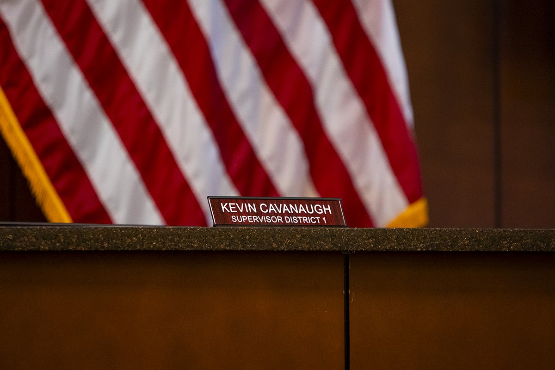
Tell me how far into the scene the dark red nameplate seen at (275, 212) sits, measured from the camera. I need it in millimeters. ~1351 millimeters
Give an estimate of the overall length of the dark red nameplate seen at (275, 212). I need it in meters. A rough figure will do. ~0.25 meters
